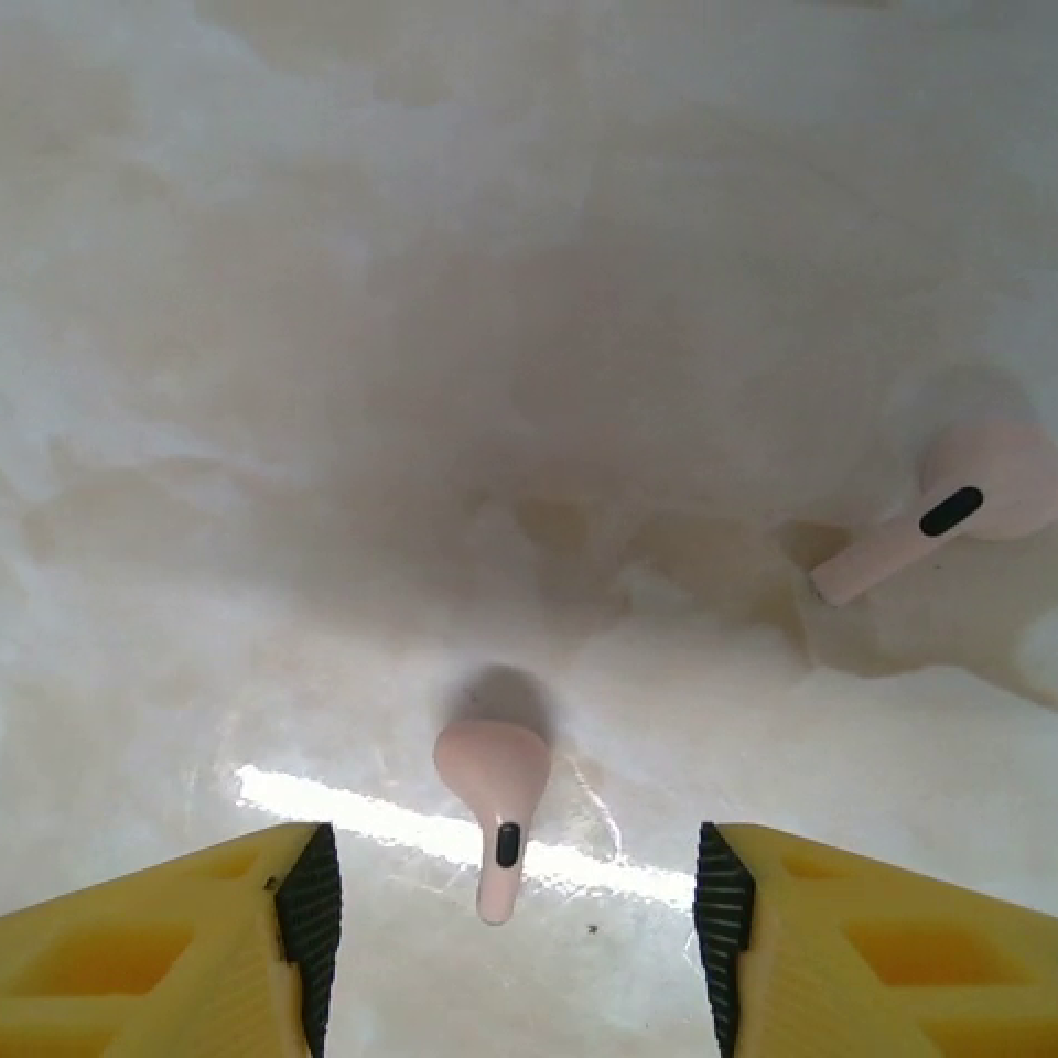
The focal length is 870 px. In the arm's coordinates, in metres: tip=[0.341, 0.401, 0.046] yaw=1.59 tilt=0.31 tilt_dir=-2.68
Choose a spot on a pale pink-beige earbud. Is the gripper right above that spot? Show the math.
Pale pink-beige earbud: pixel (497, 772)
Where the gripper would land: (547, 746)
Error right in the image ≈ -0.006 m
Error up in the image ≈ -0.002 m
Image right, in the arm's axes = (cos(yaw), sin(yaw)) = (cos(1.59), sin(1.59)) = (-0.019, 1.000)
Image up, in the arm's axes = (-sin(yaw), cos(yaw)) = (-1.000, -0.019)
Move = error right × image right + error up × image up = -0.006 × (-0.019, 1.000) + (-0.002) × (-1.000, -0.019) = (0.002, -0.006) m
Target = tip + move = (0.341, 0.401) + (0.002, -0.006) = (0.343, 0.395) m
Length of the move = √(0.002² + (-0.006)²) = 0.006 m
Lined up (within 0.02 m)? 0.006 < 0.02, so yes
